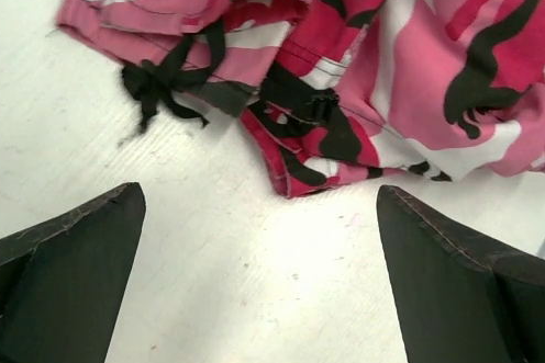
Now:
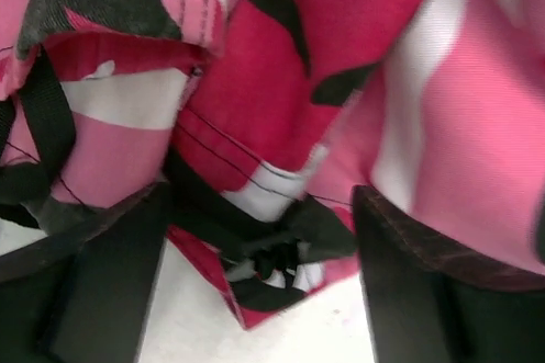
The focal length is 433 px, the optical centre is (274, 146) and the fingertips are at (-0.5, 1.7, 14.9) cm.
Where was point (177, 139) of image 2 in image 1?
[279, 56]
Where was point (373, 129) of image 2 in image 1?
[371, 74]
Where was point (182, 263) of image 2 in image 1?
[252, 161]
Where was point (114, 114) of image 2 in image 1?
[249, 44]
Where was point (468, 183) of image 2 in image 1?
[414, 85]
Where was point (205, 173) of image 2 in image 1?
[292, 68]
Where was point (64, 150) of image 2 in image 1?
[217, 62]
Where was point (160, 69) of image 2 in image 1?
[278, 21]
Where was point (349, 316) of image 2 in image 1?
[349, 222]
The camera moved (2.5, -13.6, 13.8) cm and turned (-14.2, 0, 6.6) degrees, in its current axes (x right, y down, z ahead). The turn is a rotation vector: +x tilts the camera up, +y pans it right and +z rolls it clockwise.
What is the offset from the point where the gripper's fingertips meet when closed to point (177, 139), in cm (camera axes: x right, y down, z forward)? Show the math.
Match in image 1: (279, 56)
Lens distortion: small
Corrected for the turn = (279, 56) rotated by (14.2, 0, -6.6) degrees = (262, -64)
Parallax in y = -64 - 139 = -203 px
Pixels from centre = -64 - 146 = -210 px
Depth = (focal length × move down - pixels from centre × move ahead) / parallax = (433 × (-13.6) - (-210) × 13.8) / (-203) = (-5888.8 - (-2898)) / (-203) = -2990.8 / (-203) = 14.7 cm
Right of the camera = (x - centre x) × depth / focal length = (177 - 274) × 14.7 / 433 = -3.3 cm
Down from the camera = (y - centre y) × depth / focal length = (139 - 146) × 14.7 / 433 = -0.2 cm
From the fingertips = (right, down, depth) - fingertips = (-3.3, -0.2, 14.7) - (-0.5, 1.7, 14.9) = (-2.8, -1.9, -0.2) cm
Between the fingers? maybe
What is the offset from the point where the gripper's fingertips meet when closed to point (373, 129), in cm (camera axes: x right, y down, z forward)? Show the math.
Match in image 1: (371, 74)
Lens distortion: small
Corrected for the turn = (371, 74) rotated by (14.2, 0, -6.6) degrees = (363, -55)
Parallax in y = -55 - 129 = -184 px
Pixels from centre = -55 - 146 = -201 px
Depth = (focal length × move down - pixels from centre × move ahead) / parallax = (433 × (-13.6) - (-201) × 13.8) / (-184) = (-5888.8 - (-2773.8)) / (-184) = -3115 / (-184) = 16.9 cm
Right of the camera = (x - centre x) × depth / focal length = (373 - 274) × 16.9 / 433 = 3.9 cm
Down from the camera = (y - centre y) × depth / focal length = (129 - 146) × 16.9 / 433 = -0.7 cm
From the fingertips = (right, down, depth) - fingertips = (3.9, -0.7, 16.9) - (-0.5, 1.7, 14.9) = (4.4, -2.4, 2.0) cm
Between the fingers? no
